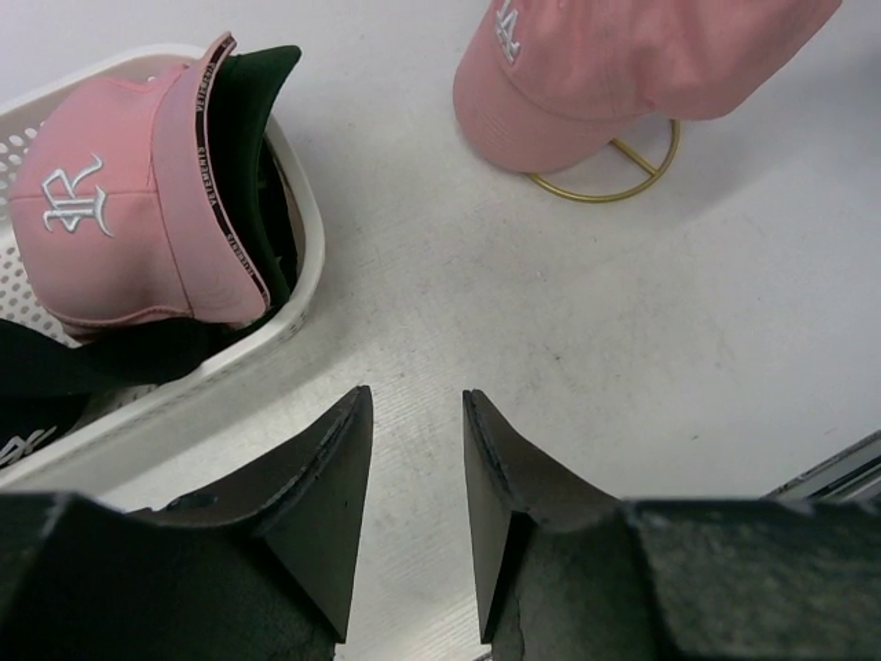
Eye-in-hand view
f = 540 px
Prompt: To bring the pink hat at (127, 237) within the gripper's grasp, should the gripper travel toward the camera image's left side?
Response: yes

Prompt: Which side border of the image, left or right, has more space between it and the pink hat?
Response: right

